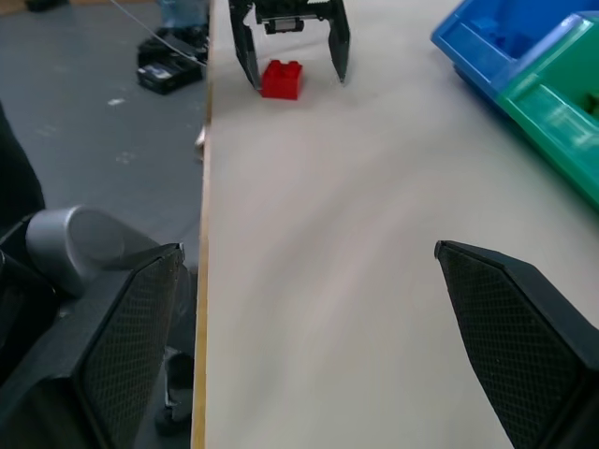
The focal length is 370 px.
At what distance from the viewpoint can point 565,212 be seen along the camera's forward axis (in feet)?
0.708

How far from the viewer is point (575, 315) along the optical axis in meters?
0.063

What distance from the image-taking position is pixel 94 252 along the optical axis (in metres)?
0.341

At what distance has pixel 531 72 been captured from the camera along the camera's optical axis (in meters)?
0.245

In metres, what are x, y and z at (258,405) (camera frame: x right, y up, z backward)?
(-0.014, -0.073, -0.148)

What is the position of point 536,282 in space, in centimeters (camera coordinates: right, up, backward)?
(4.6, -1.1, -7.0)

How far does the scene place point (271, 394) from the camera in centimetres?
15.1

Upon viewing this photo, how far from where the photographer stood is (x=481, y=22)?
12.63 inches

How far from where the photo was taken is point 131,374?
68 millimetres

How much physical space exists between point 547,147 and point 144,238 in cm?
40.7

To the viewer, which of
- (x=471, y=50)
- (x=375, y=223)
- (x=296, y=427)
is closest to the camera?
(x=296, y=427)

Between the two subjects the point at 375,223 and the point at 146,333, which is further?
the point at 375,223

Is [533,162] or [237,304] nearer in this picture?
[237,304]

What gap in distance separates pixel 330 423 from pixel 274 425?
0.071 feet

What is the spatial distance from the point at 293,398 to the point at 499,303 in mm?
102

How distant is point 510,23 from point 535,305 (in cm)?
35.5

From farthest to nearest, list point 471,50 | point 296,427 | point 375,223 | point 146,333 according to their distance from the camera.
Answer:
point 471,50 → point 375,223 → point 296,427 → point 146,333

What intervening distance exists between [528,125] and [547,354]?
227 millimetres

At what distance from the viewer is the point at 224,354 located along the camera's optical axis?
16.4cm

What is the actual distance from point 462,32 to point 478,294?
0.311 m

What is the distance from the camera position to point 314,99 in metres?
0.319

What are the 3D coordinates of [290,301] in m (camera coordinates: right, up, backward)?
(-0.002, -0.038, -0.182)
